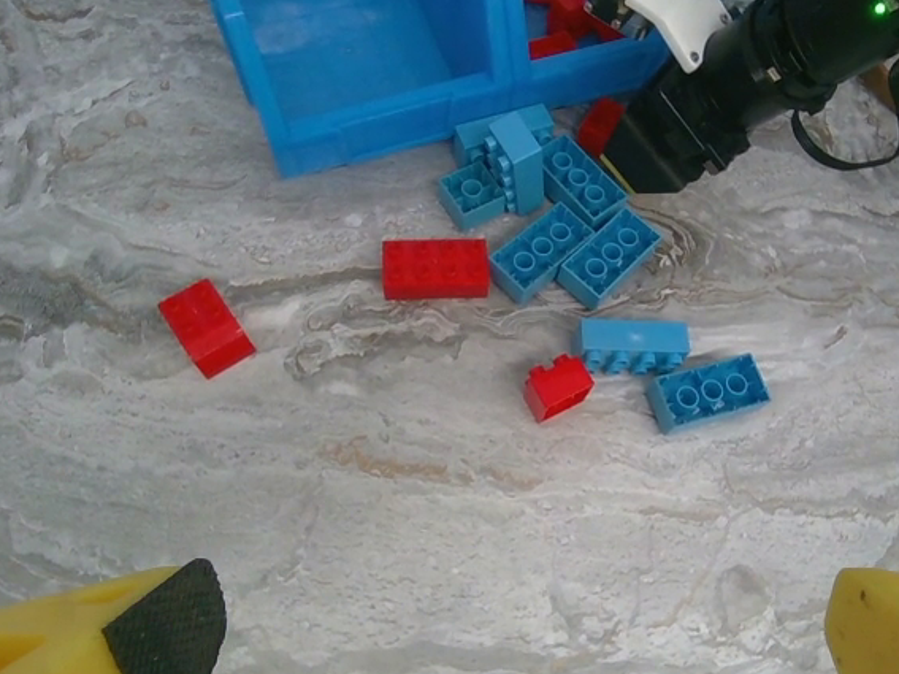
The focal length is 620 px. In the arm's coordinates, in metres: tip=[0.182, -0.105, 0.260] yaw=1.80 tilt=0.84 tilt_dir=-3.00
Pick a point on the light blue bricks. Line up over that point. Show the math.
Light blue bricks: at (570, 241)
Spot straight below the gripper: (473, 617)
Gap right in the picture ≈ 0.056 m
Gap up in the picture ≈ 0.223 m
Picture right, in the arm's axes = (cos(yaw), sin(yaw)) = (cos(1.80), sin(1.80)) = (-0.227, 0.974)
Picture up, in the arm's axes = (-sin(yaw), cos(yaw)) = (-0.974, -0.227)
Move = gap right × picture right + gap up × picture up = 0.056 × (-0.227, 0.974) + 0.223 × (-0.974, -0.227) = (-0.230, 0.004) m
Goal = tip + move = (0.182, -0.105) + (-0.230, 0.004) = (-0.048, -0.101) m
Length of the move = √((-0.230)² + 0.004²) = 0.230 m
Lined up before the move (within 0.02 m)? 0.230 ≥ 0.02, so no
